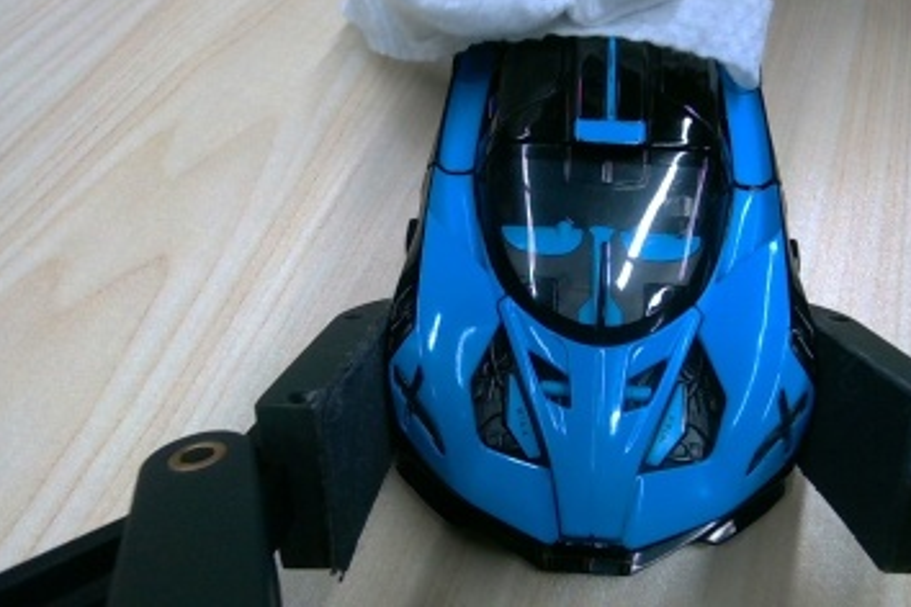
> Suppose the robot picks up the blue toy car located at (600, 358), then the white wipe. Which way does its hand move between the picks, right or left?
Left
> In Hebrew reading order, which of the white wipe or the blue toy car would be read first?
The blue toy car
